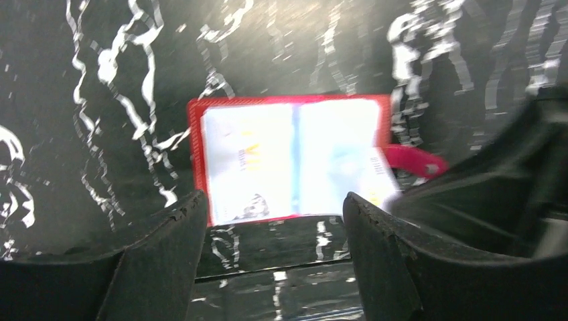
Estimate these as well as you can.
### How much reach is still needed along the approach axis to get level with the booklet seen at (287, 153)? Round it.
3 inches

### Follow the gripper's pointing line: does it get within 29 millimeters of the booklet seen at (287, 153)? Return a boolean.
false

